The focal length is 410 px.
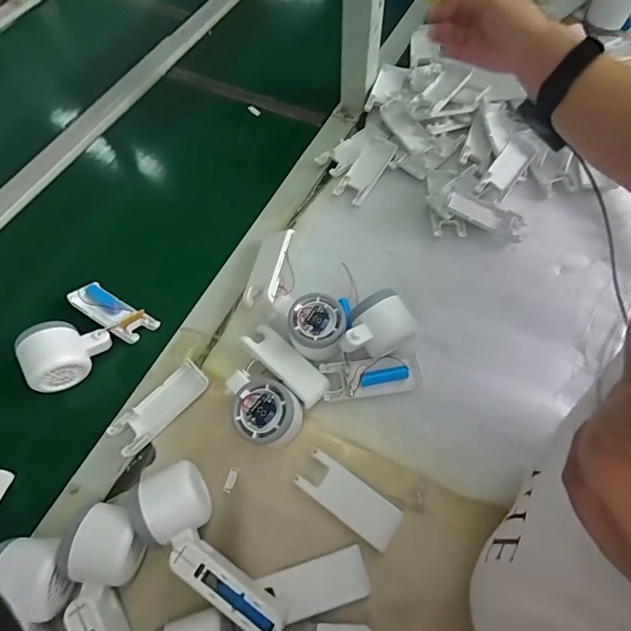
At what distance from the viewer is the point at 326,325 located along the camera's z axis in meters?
0.417

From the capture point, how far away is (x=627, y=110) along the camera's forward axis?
0.371 m

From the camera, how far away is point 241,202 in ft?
1.964

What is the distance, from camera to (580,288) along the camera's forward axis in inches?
18.47

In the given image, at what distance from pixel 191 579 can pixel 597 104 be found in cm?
54.1

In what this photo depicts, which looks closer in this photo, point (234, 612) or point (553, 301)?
point (234, 612)

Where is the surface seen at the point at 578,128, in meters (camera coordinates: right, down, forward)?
(0.247, -0.176, 0.389)

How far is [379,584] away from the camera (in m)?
0.360

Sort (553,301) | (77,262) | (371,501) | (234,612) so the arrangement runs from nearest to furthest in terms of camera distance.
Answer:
(234,612) < (371,501) < (553,301) < (77,262)

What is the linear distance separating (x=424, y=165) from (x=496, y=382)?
0.297 meters

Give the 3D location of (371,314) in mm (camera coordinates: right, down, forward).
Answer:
(56, -1, 415)

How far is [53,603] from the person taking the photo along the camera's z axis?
331 millimetres

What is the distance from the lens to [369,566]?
0.363m

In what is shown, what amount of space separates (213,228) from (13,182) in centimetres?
28.9

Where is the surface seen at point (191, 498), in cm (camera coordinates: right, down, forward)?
(-10.6, 15.7, 35.4)

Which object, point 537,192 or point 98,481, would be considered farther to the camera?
point 537,192

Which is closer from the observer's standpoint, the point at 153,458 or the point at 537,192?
the point at 153,458

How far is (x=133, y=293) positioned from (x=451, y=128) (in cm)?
50.5

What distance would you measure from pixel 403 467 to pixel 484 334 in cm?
17.6

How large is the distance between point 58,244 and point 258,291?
0.318 metres

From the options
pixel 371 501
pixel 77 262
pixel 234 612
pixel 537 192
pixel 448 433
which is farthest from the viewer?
pixel 77 262

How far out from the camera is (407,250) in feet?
1.676

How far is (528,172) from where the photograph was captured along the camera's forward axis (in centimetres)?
53.0
